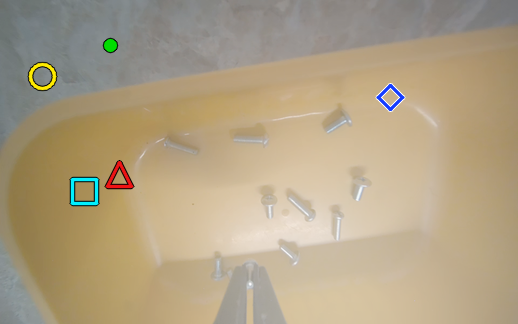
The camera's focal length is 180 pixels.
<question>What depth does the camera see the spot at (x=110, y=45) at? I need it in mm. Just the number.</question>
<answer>107</answer>
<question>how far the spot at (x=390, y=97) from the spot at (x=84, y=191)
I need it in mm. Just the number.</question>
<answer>182</answer>
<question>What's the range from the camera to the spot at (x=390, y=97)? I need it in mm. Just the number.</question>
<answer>109</answer>
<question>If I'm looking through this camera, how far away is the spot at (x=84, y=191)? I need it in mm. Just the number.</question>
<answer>98</answer>
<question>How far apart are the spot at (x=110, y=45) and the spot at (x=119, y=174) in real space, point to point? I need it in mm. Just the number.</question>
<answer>72</answer>
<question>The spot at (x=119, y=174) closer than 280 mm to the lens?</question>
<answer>Yes.</answer>
